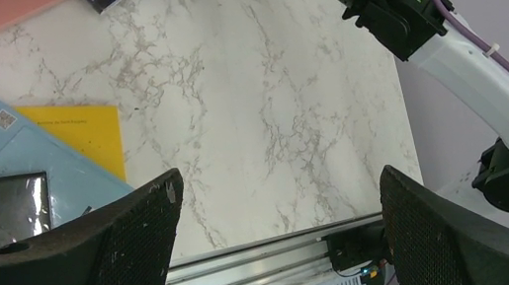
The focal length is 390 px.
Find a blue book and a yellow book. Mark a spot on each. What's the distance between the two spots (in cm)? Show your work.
Blue book: pixel (2, 143), depth ≈ 44.5 cm
Yellow book: pixel (87, 126), depth ≈ 51.8 cm
Offset across the image ≈ 6.6 cm
Depth offset = 51.8 − 44.5 = 7.3 cm
Straight-line distance = √(offset across the image² + depth offset²) = √(6.6² + 7.3²) = 9.8 cm
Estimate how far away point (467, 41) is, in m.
0.401
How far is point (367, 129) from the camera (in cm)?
88.5
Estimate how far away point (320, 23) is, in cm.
88.2
